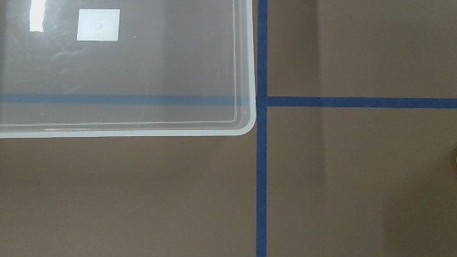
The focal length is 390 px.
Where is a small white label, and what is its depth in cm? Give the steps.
Pixel: (97, 24)
Opposite edges: (78, 25), (118, 25)
Span in pixels = 118 - 78 = 40 px
True span ≈ 4.4 cm
Depth = focal length × true span / span in pixels = 390 × 4.4 / 40 = 42.9 cm
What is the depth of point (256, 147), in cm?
39.1
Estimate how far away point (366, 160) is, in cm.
38.1
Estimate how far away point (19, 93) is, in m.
0.414
